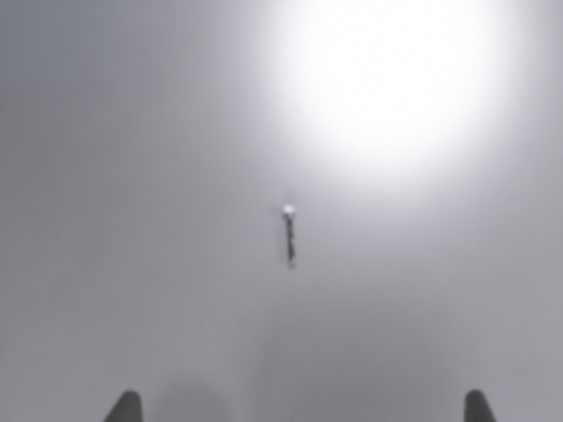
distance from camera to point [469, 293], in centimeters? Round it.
36 centimeters.
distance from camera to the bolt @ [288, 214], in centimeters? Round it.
37 centimeters.
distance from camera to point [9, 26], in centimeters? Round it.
42 centimeters.
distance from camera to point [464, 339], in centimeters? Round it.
35 centimeters.
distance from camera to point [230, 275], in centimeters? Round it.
38 centimeters.
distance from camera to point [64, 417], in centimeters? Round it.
37 centimeters.
